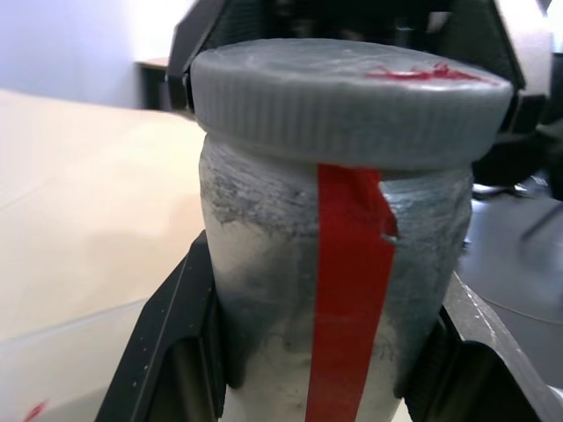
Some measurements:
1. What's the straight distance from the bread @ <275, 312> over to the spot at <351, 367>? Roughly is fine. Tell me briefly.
I can't tell, because I don't see any bread.
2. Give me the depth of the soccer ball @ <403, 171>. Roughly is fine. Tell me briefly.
I don't see any soccer ball in this image.
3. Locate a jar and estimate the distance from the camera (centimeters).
<263, 290>, 6 centimetres
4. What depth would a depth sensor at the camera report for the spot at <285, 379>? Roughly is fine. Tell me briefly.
The distance from the camera to the spot at <285, 379> is 6 centimetres.
